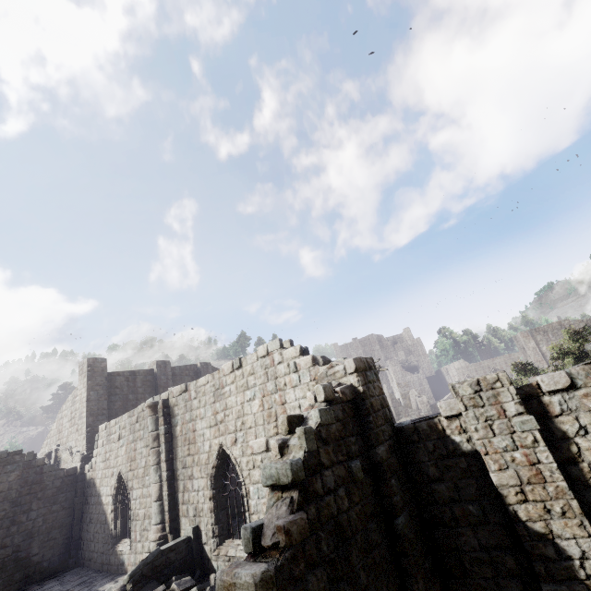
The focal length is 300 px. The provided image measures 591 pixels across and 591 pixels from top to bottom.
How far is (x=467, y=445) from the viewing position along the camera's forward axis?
7379 mm

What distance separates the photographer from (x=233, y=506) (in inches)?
981

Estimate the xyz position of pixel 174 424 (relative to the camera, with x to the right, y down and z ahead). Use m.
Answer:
(-5.32, 5.68, 13.04)

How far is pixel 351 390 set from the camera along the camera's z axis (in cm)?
774

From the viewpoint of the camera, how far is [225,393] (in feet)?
37.1

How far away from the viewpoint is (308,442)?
587cm

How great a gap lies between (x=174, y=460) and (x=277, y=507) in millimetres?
9553

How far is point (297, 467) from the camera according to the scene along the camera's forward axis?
17.6ft

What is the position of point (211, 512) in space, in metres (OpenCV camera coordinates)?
(-3.03, 7.77, 10.60)

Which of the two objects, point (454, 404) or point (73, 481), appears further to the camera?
point (73, 481)

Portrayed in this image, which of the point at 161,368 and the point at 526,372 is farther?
the point at 161,368

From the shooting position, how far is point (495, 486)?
274 inches

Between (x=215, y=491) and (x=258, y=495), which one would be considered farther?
(x=215, y=491)

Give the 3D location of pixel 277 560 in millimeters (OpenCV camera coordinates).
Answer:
(-272, 4004, 4457)

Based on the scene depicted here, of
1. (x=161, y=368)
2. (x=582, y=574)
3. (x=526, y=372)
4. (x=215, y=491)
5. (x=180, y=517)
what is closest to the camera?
(x=582, y=574)

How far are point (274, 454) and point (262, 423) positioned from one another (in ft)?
13.7

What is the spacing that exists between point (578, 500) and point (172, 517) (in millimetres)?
13015

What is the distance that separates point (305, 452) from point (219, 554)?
759cm

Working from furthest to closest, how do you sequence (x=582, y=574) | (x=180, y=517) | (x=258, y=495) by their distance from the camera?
(x=180, y=517) → (x=258, y=495) → (x=582, y=574)

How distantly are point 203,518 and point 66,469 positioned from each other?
12.5 m

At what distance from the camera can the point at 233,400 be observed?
1098cm

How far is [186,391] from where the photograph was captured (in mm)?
12805

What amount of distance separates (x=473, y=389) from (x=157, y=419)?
1250 cm
